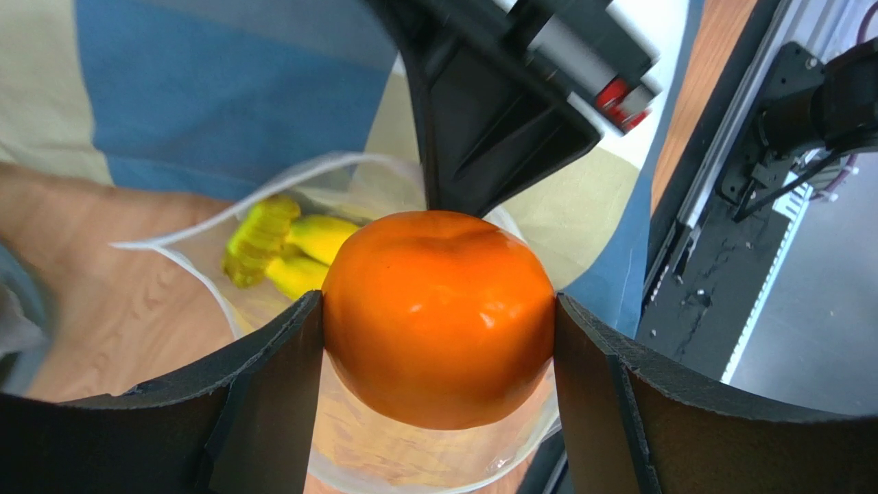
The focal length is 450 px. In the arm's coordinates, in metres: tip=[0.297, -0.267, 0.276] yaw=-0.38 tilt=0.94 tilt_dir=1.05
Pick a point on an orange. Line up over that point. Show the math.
Orange: at (440, 293)
Where the gripper would land: (443, 308)
Offset right in the picture: about -0.007 m
Offset up in the picture: about 0.006 m
Picture right, in the arm's axes = (cos(yaw), sin(yaw)) = (cos(-0.38), sin(-0.38)) = (0.929, -0.371)
Picture up, in the arm's axes = (-sin(yaw), cos(yaw)) = (0.371, 0.929)
Move = offset right * picture right + offset up * picture up = -0.007 * (0.929, -0.371) + 0.006 * (0.371, 0.929) = (-0.004, 0.008) m
New position = tip + move = (0.297, -0.267) + (-0.004, 0.008) = (0.293, -0.259) m
Distance to move = sqrt((-0.004)^2 + 0.008^2) = 0.009 m
Lined up already (within 0.02 m)? 0.009 < 0.02, so yes
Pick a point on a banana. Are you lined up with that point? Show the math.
Banana: at (297, 273)
Where the gripper would land: (443, 308)
Offset right in the picture: about -0.069 m
Offset up in the picture: about 0.012 m
Picture right, in the arm's axes = (cos(yaw), sin(yaw)) = (cos(-0.38), sin(-0.38)) = (0.929, -0.371)
Picture up, in the arm's axes = (-sin(yaw), cos(yaw)) = (0.371, 0.929)
Move = offset right * picture right + offset up * picture up = -0.069 * (0.929, -0.371) + 0.012 * (0.371, 0.929) = (-0.060, 0.037) m
New position = tip + move = (0.297, -0.267) + (-0.060, 0.037) = (0.237, -0.230) m
Distance to move = sqrt((-0.060)^2 + 0.037^2) = 0.070 m
Lined up (within 0.02 m)? 0.070 >= 0.02, so no
